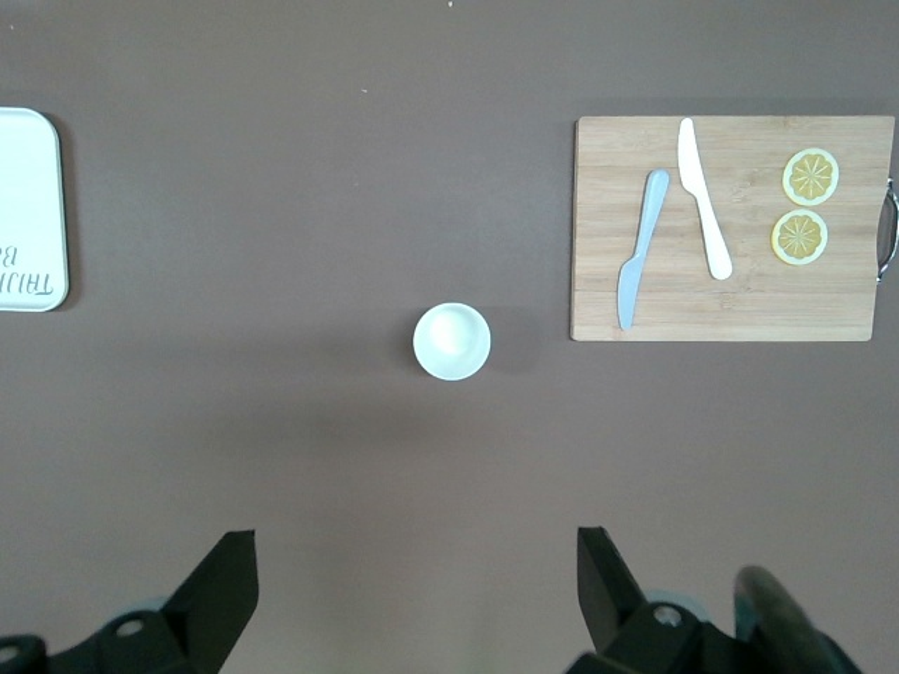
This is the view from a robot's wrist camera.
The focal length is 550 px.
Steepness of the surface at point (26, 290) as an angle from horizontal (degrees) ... 2
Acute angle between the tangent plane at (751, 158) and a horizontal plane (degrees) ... 1
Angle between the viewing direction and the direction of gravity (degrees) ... 7
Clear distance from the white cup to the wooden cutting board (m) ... 0.098
